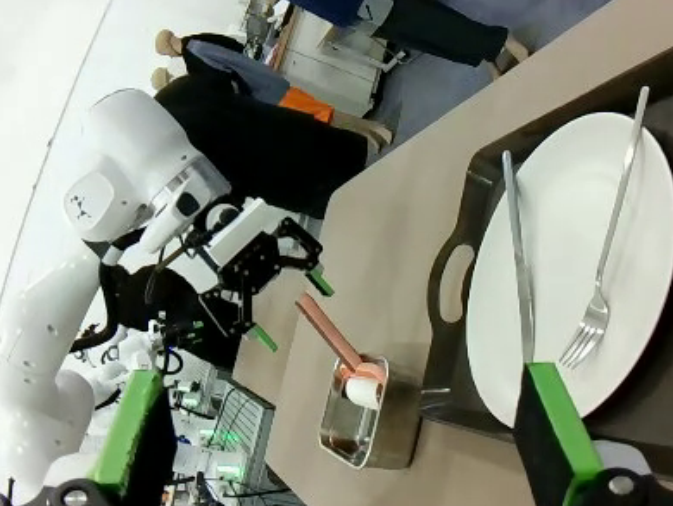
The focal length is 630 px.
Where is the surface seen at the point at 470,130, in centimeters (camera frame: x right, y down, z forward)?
(16.8, -15.3, 76.7)

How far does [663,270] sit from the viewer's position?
36.4 centimetres

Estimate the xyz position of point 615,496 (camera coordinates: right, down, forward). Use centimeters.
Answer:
(4.5, 4.1, 9.2)

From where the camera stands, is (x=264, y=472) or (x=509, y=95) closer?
(x=509, y=95)

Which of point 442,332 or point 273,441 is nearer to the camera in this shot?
point 442,332

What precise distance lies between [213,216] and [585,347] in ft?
1.324

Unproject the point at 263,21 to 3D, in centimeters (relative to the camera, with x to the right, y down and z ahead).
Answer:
(-52.4, -161.4, 417.7)

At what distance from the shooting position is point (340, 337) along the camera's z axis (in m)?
0.725

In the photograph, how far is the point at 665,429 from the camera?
1.136 feet

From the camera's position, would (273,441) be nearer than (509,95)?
No

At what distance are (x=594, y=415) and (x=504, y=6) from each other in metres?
2.566

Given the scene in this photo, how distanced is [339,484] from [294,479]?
0.730 feet

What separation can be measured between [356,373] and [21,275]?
441.7 cm

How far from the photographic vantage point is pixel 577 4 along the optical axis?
6.670 feet

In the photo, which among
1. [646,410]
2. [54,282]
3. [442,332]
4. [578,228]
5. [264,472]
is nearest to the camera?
[646,410]

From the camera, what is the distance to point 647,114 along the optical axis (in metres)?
0.444

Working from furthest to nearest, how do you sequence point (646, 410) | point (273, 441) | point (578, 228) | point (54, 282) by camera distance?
point (273, 441)
point (54, 282)
point (578, 228)
point (646, 410)

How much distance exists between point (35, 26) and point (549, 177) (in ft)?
16.752

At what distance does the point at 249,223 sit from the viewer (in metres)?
0.614

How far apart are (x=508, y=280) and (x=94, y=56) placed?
16.121 ft

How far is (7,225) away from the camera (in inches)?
173.15

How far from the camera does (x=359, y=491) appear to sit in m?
0.755

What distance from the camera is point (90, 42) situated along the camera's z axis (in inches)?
183.63
